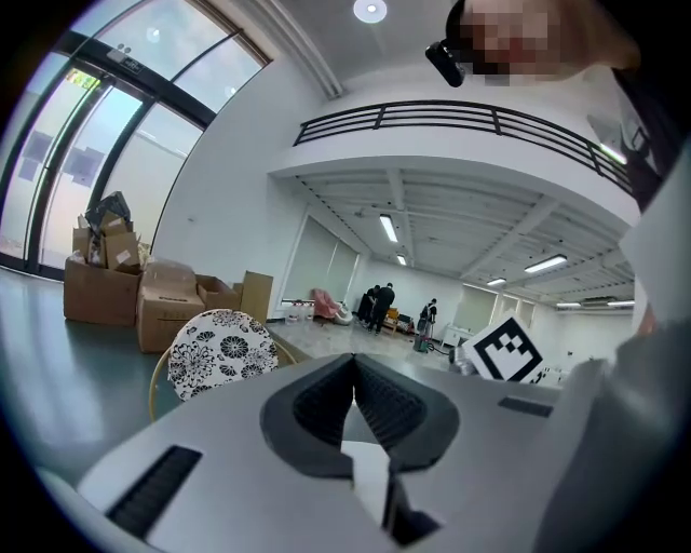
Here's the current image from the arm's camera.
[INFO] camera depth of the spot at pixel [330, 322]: 455.9 centimetres
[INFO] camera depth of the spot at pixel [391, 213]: 297.6 centimetres
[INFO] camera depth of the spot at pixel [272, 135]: 205.9 centimetres
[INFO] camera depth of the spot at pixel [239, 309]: 232.5 centimetres
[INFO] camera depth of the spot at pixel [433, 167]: 132.1 centimetres
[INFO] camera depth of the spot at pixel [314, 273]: 427.3 centimetres
